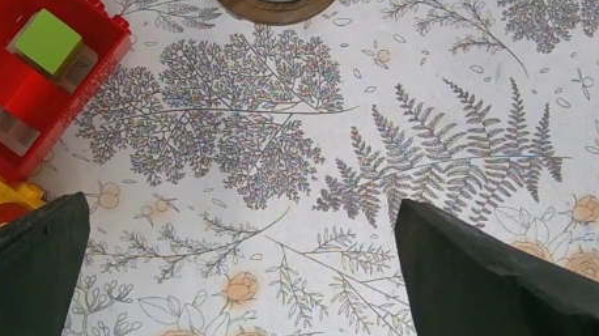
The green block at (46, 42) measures 2.7 centimeters across.
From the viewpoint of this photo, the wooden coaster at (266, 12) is 32.5 centimeters away.
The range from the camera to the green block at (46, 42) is 29.0 centimeters.
